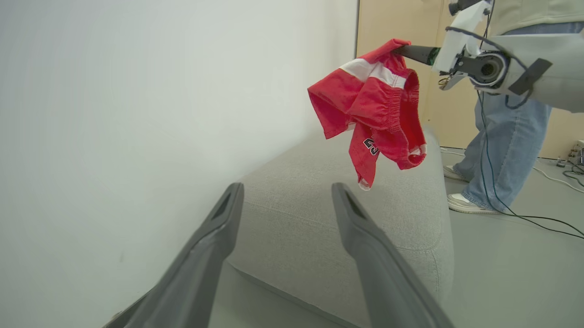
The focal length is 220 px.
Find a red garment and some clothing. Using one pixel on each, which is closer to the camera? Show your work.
Red garment: at (366, 94), depth ≈ 37.8 cm
Clothing: at (516, 125), depth ≈ 85.5 cm
Comparison: 37.8 < 85.5
Closer to the camera: red garment
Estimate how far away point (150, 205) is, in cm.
65.4
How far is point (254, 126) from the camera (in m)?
0.980
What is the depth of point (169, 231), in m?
0.726
